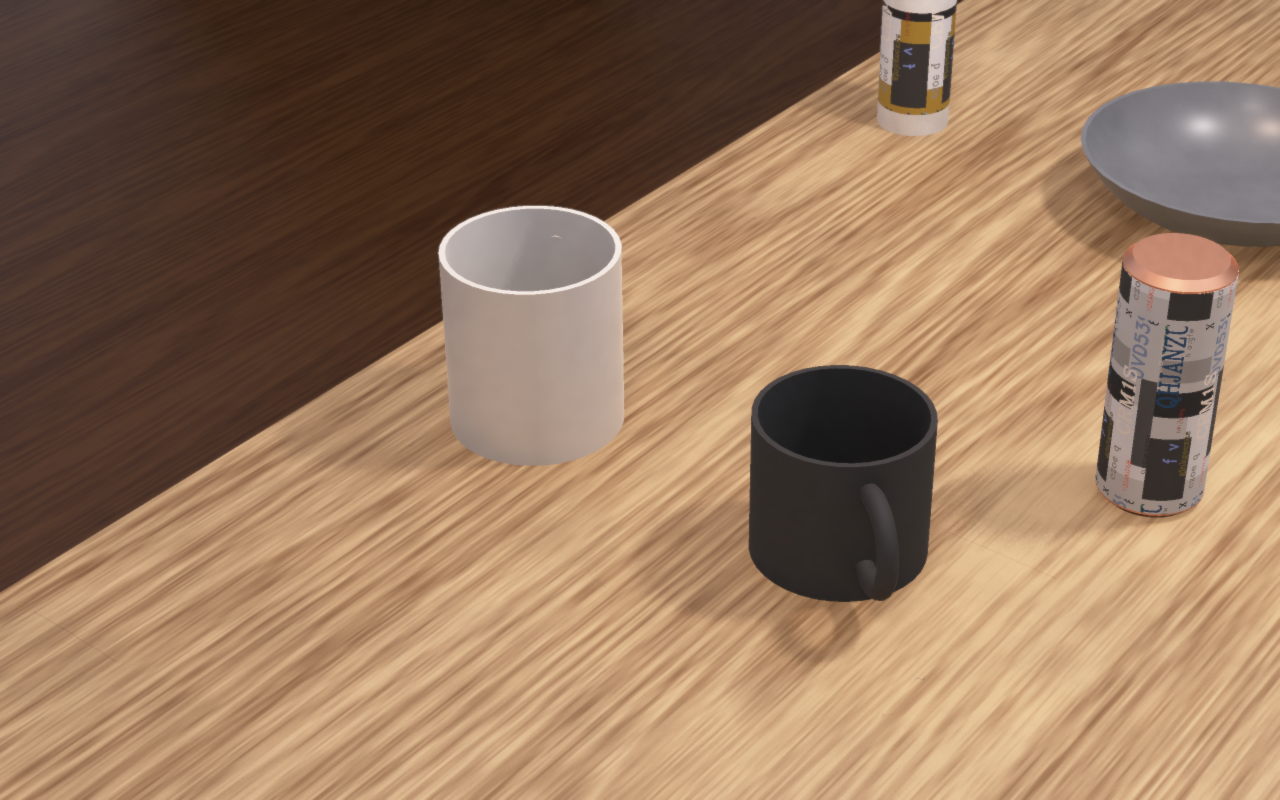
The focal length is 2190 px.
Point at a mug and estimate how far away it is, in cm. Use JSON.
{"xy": [841, 505], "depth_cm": 99.1}
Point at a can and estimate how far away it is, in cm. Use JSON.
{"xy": [1165, 373], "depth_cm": 102.5}
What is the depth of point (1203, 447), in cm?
105.5
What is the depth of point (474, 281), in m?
1.14
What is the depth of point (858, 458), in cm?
107.5
